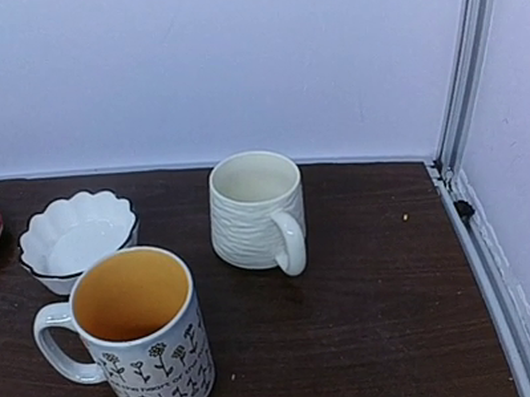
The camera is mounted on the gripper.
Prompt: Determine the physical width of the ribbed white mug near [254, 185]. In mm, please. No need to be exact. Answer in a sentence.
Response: To fit around the ribbed white mug near [254, 185], the fingers should spread 91 millimetres.

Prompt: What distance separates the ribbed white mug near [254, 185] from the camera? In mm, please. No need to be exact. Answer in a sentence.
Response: The z-distance from the camera to the ribbed white mug near [254, 185] is 473 millimetres.

